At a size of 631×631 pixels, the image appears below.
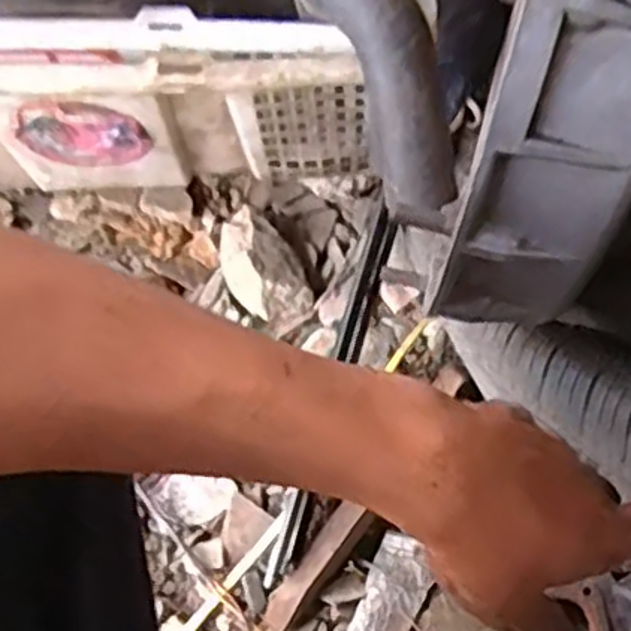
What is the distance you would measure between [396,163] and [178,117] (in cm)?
18.0

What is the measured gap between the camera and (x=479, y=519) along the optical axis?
0.27m

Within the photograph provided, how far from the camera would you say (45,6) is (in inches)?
21.04

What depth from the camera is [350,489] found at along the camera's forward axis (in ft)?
0.86

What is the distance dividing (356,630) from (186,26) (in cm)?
41.5

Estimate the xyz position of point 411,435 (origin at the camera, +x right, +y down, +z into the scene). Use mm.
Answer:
(30, 37, 263)

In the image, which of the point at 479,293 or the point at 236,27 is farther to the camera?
the point at 236,27

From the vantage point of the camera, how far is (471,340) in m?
0.58

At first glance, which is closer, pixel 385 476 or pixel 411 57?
pixel 385 476

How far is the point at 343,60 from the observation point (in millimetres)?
555

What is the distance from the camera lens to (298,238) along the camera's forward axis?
76.7cm

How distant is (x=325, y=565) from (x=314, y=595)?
28 millimetres

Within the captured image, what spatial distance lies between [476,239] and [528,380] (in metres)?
0.19

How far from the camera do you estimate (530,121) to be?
34.2 cm

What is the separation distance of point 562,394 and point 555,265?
6.26 inches

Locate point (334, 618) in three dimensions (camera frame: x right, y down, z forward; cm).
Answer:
(1.4, 22.4, 62.5)

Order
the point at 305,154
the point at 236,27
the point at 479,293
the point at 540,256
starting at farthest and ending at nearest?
the point at 305,154 → the point at 236,27 → the point at 479,293 → the point at 540,256

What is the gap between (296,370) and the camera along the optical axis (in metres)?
0.26

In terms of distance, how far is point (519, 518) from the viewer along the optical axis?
0.27 meters

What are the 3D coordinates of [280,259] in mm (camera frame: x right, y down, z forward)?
(-26, -44, 733)

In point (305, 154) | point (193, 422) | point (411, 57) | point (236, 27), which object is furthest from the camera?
point (305, 154)

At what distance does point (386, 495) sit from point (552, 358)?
303 mm
